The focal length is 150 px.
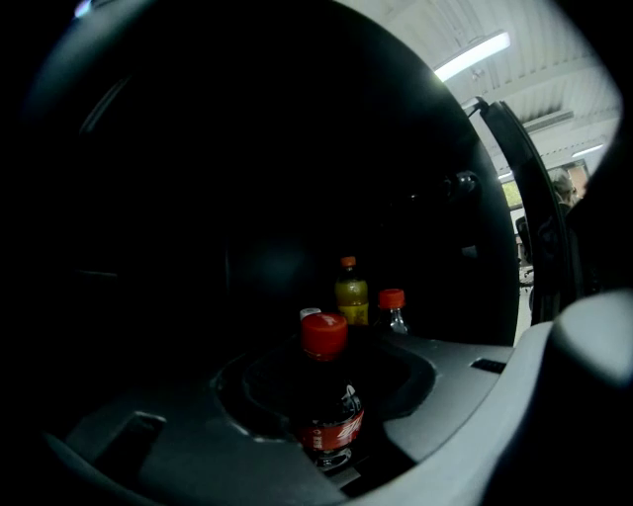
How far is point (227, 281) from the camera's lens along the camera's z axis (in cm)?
25.8

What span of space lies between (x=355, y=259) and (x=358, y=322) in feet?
0.41

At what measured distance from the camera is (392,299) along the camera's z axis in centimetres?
14.9

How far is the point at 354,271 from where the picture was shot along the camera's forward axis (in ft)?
0.90

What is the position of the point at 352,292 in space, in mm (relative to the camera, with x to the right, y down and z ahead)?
(60, 72, 255)

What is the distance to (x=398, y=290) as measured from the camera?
16.0 cm

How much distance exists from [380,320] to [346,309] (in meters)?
0.10

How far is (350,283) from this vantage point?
0.26 metres

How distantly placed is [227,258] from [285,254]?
0.11 m

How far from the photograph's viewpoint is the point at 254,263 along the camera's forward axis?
11.04 inches

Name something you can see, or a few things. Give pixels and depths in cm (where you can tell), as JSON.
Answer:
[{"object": "yellow drink bottle", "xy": [350, 295], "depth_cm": 25.4}, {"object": "dark soda bottle", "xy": [326, 395]}, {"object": "clear red-capped bottle", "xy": [392, 308]}]

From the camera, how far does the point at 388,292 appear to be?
160mm

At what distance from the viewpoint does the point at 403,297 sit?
151mm

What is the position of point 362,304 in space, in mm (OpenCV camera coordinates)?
(78, 95, 250)
